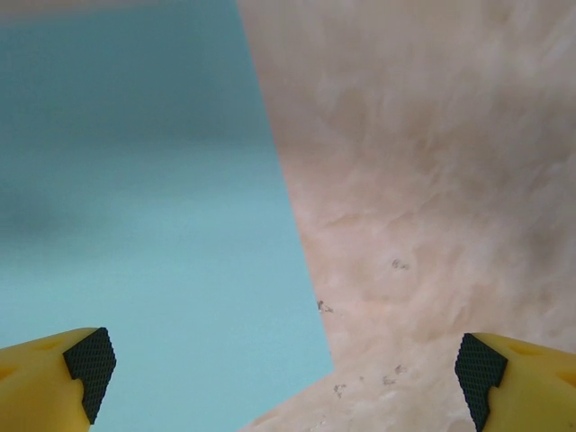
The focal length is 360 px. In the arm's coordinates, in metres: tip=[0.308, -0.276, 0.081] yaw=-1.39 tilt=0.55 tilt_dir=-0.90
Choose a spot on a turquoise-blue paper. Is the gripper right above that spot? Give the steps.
Turquoise-blue paper: pixel (148, 227)
Going straight down, the gripper lands at: (209, 269)
Offset right in the picture ≈ -0.023 m
Offset up in the picture ≈ 0.020 m
Picture right, in the arm's axes = (cos(yaw), sin(yaw)) = (cos(-1.39), sin(-1.39)) = (0.180, -0.984)
Picture up, in the arm's axes = (-sin(yaw), cos(yaw)) = (0.984, 0.180)
Move = offset right × picture right + offset up × picture up = -0.023 × (0.180, -0.984) + 0.020 × (0.984, 0.180) = (0.016, 0.026) m
New position = tip + move = (0.308, -0.276) + (0.016, 0.026) = (0.324, -0.250) m
Distance to move = √(0.016² + 0.026²) = 0.031 m
Lined up (within 0.02 m)? 0.031 ≥ 0.02, so no
